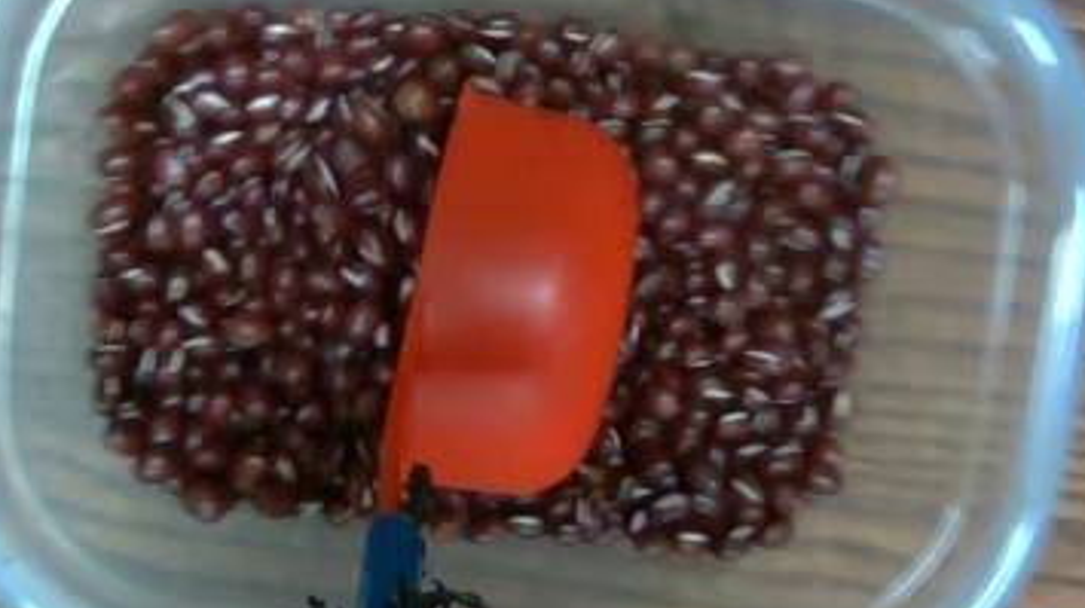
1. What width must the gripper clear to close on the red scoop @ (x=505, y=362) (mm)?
I'd estimate 31 millimeters.
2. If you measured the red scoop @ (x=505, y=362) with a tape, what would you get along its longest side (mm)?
Around 59 millimeters long.
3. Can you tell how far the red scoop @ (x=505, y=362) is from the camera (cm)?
Close to 14 centimeters.
